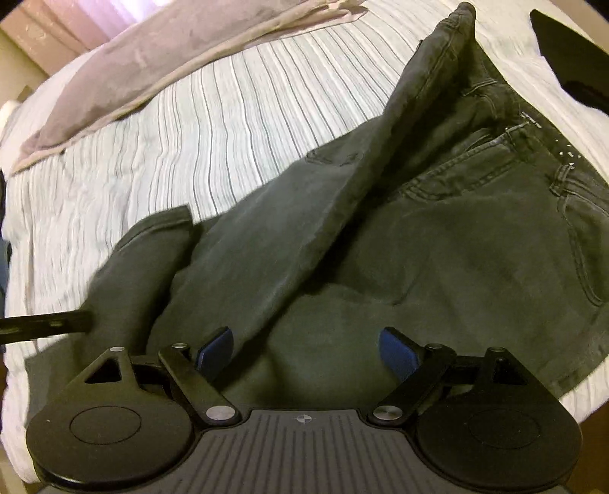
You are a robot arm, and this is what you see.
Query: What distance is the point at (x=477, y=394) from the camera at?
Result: 57 millimeters
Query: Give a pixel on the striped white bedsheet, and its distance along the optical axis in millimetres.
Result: (x=190, y=125), 360 millimeters
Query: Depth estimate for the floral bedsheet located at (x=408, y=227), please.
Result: I can't answer that: there isn't a floral bedsheet in the photo.
